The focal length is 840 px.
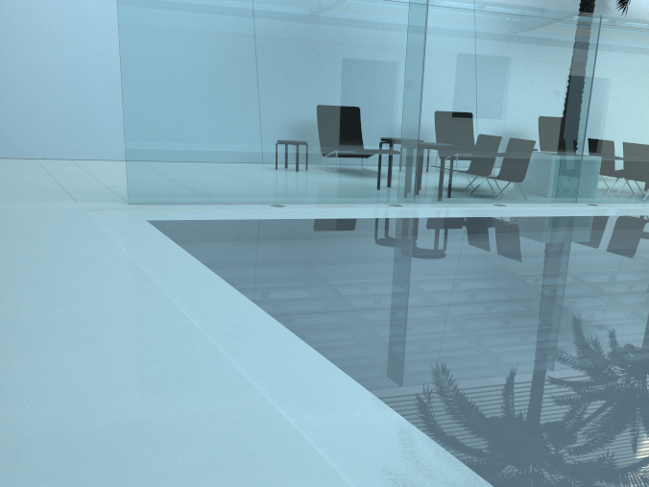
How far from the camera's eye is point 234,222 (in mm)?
9968

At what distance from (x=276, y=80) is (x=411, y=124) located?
1973mm

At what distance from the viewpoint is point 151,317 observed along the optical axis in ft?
18.0

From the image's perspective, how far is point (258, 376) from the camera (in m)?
4.46

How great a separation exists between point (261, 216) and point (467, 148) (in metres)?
3.50

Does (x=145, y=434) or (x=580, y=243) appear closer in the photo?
(x=145, y=434)

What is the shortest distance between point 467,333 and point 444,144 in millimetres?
6953

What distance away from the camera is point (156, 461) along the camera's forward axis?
329 centimetres

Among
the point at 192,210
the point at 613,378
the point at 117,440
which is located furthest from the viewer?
the point at 192,210

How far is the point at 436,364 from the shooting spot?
485 cm

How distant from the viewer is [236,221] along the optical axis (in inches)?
396

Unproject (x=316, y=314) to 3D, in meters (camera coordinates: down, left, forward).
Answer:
(0.49, 0.06, 5.91)

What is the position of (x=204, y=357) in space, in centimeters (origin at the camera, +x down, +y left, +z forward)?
(63, 67, 468)

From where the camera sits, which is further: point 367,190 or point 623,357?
point 367,190

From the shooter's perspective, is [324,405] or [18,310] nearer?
[324,405]

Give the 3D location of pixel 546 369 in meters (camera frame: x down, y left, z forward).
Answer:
(0.72, -1.31, 4.83)

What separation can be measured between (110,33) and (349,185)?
700 centimetres

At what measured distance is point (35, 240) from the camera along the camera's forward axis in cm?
801

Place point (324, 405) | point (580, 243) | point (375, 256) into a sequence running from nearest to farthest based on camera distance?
1. point (324, 405)
2. point (375, 256)
3. point (580, 243)

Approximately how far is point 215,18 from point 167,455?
8.19m

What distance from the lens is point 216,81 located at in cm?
1088

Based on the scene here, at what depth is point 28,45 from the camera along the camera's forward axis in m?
16.0

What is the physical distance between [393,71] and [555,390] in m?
7.86
